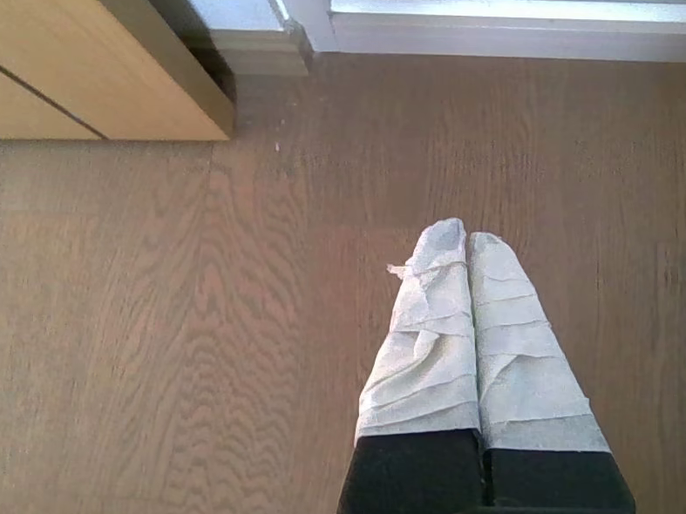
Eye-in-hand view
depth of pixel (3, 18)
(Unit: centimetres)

It's about 45.5cm away.

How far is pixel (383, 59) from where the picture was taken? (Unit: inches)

Close to 26.3in.

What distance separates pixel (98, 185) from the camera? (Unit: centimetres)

About 69.2cm.

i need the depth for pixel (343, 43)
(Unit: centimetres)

66.5cm or so.

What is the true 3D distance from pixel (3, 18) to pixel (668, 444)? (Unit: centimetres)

I'd say 69.3cm.

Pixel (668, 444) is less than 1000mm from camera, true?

Yes.

